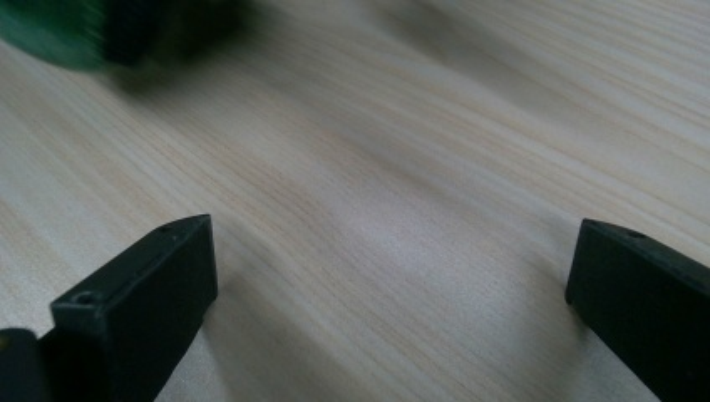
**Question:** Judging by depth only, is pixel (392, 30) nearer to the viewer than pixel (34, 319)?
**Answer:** no

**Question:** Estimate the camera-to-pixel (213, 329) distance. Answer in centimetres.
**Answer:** 9.4

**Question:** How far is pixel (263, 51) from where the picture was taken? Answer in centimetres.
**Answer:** 13.9

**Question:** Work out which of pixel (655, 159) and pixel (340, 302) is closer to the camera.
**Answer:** pixel (340, 302)

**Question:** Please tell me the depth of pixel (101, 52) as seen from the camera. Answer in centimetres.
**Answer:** 10.2

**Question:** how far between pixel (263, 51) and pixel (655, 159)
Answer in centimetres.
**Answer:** 14.2

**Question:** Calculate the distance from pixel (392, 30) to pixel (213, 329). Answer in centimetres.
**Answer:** 12.4

